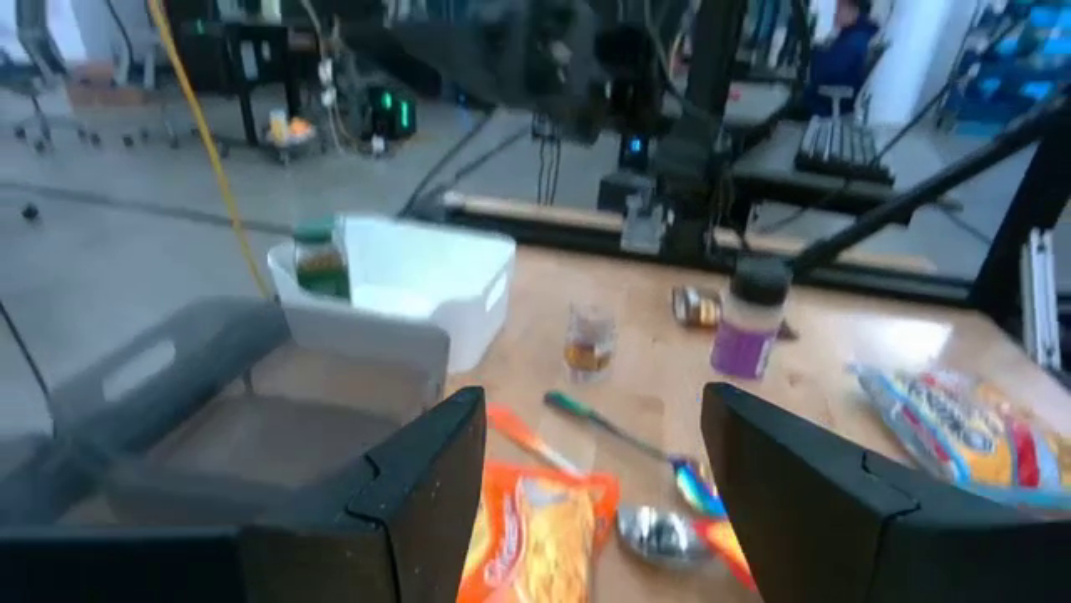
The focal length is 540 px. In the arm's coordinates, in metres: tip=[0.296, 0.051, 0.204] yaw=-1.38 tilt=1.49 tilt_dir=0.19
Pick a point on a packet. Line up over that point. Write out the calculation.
Packet: at (536, 520)
Spot straight below the gripper: below the picture
Gap right in the picture ≈ -0.002 m
Gap up in the picture ≈ 0.130 m
Picture right, in the arm's axes = (cos(yaw), sin(yaw)) = (cos(-1.38), sin(-1.38)) = (0.190, -0.982)
Picture up, in the arm's axes = (-sin(yaw), cos(yaw)) = (0.982, 0.190)
Move = gap right * picture right + gap up * picture up = -0.002 * (0.190, -0.982) + 0.130 * (0.982, 0.190) = (0.127, 0.027) m
Goal = tip + move = (0.296, 0.051) + (0.127, 0.027) = (0.423, 0.078) m
Distance to move = sqrt(0.127^2 + 0.027^2) = 0.130 m
Already lined up (within 0.02 m)? 0.130 >= 0.02, so no
